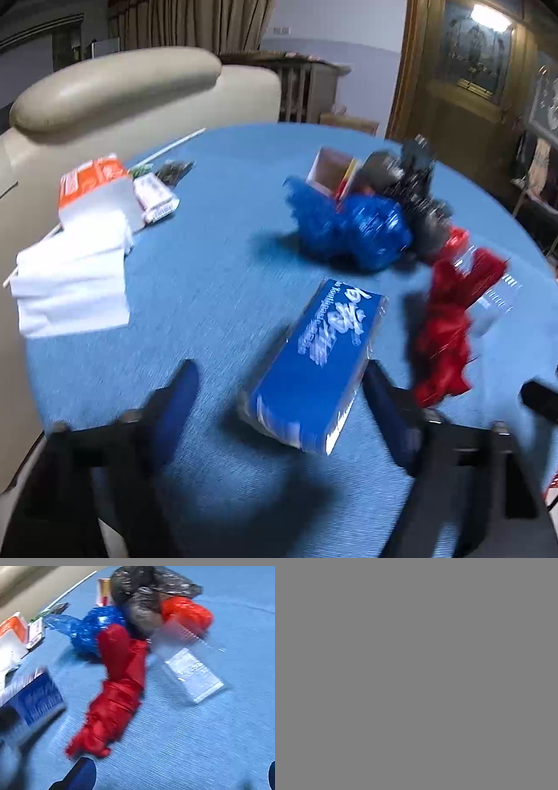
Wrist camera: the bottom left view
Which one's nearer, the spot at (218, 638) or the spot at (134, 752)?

The spot at (134, 752).

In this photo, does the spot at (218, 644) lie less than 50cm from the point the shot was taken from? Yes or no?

Yes.

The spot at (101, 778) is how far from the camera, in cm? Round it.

17cm.

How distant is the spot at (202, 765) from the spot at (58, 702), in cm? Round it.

17cm.

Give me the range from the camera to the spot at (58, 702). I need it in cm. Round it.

23cm.

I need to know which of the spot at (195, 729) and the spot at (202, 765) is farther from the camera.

The spot at (195, 729).

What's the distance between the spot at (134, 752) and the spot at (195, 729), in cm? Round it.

6cm.

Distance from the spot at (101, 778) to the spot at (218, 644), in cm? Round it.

19cm.

